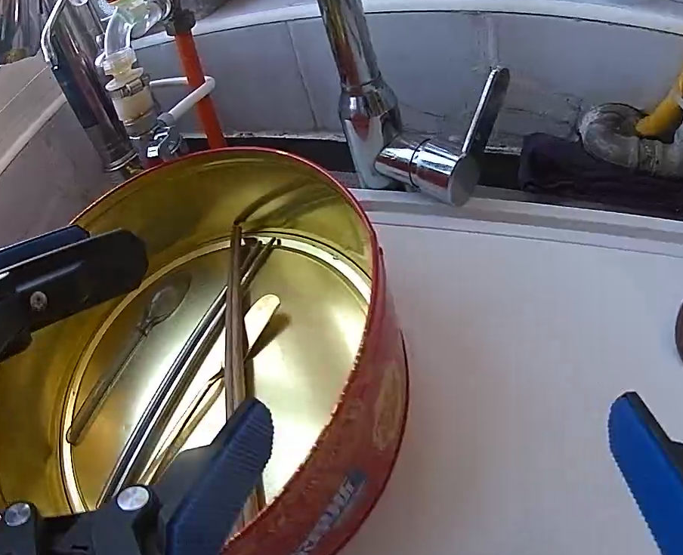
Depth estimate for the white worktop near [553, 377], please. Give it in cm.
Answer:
22.6 centimeters.
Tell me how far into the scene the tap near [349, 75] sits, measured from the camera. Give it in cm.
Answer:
30.1 centimeters.
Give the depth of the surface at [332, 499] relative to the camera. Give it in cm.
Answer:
16.9 centimeters.
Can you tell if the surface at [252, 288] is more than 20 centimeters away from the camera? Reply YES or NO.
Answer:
YES.
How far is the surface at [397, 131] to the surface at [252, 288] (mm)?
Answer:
155 millimeters.
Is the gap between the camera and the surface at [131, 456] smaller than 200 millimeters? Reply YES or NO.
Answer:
NO.
